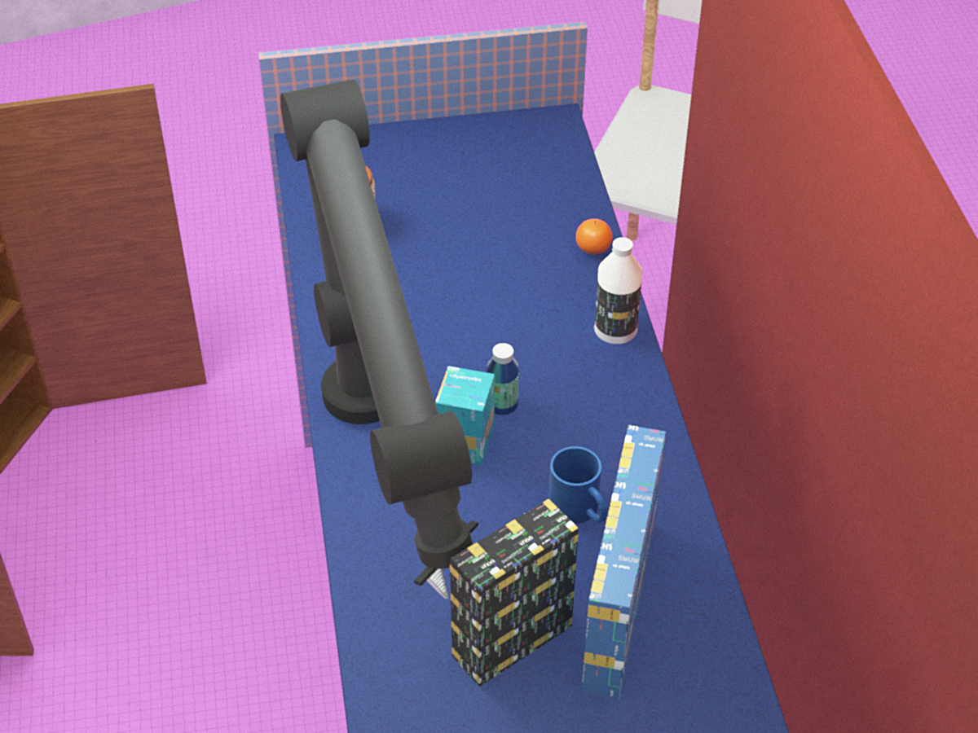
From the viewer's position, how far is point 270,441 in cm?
363.2

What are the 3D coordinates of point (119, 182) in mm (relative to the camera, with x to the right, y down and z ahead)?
(-740, -369, 3286)

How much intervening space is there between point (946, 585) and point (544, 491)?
593 millimetres

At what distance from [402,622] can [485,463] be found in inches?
12.09

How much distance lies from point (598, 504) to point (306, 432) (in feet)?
4.551

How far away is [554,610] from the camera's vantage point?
2183 millimetres

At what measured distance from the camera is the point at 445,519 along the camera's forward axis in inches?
80.76

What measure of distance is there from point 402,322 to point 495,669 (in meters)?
0.480

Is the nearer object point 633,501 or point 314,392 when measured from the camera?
point 633,501

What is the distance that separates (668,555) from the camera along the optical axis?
233.1cm

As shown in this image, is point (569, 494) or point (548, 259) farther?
point (548, 259)

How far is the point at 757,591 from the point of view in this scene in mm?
3061

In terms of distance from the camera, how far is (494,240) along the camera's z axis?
279.1 centimetres

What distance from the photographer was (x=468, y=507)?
7.839 ft

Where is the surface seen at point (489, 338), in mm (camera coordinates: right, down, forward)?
(1, -45, 2629)

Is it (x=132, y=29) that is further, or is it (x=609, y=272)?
(x=132, y=29)

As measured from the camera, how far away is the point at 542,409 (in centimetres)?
252.4
